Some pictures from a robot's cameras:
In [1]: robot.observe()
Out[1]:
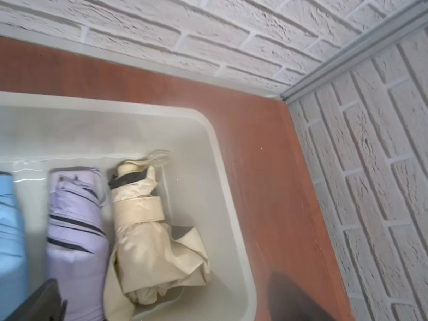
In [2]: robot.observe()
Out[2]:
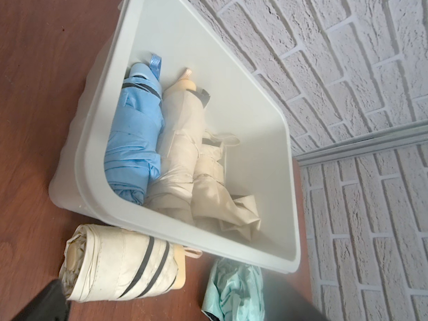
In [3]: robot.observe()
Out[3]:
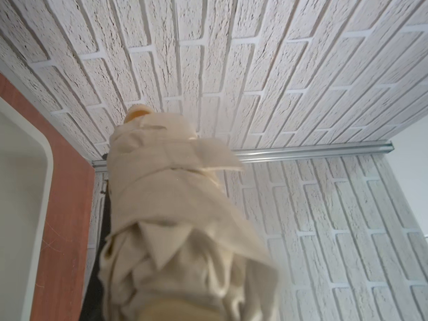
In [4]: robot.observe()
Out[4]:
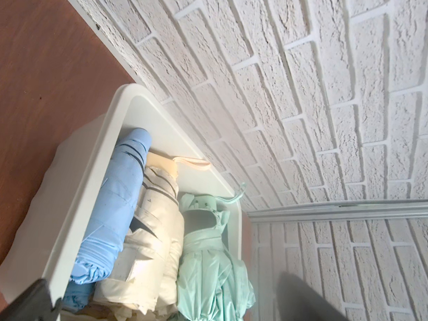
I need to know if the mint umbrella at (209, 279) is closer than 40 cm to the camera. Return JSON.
{"estimate": true}
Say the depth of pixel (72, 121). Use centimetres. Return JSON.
{"estimate_cm": 30.6}
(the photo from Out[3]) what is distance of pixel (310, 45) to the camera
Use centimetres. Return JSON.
{"estimate_cm": 46.3}
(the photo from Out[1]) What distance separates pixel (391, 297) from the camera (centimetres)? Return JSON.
{"estimate_cm": 61.3}
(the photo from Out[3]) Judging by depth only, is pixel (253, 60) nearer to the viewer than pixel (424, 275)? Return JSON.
{"estimate": true}
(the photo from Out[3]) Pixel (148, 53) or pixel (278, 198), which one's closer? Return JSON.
{"estimate": "pixel (148, 53)"}
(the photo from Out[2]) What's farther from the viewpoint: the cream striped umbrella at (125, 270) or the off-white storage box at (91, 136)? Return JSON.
{"estimate": "cream striped umbrella"}
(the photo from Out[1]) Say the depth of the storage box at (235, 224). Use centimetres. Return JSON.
{"estimate_cm": 25.7}
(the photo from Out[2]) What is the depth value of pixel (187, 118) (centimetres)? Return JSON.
{"estimate_cm": 27.6}
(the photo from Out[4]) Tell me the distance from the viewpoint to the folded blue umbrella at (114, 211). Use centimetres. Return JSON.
{"estimate_cm": 18.6}
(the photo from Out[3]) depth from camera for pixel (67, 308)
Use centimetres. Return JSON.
{"estimate_cm": 50.9}
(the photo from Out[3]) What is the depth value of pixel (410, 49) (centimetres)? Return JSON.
{"estimate_cm": 50.7}
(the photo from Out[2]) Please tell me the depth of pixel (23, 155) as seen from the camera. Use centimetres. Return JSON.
{"estimate_cm": 20.7}
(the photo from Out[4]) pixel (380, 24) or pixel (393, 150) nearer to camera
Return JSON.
{"estimate": "pixel (380, 24)"}
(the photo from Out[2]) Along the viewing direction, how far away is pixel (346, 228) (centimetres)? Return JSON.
{"estimate_cm": 78.9}
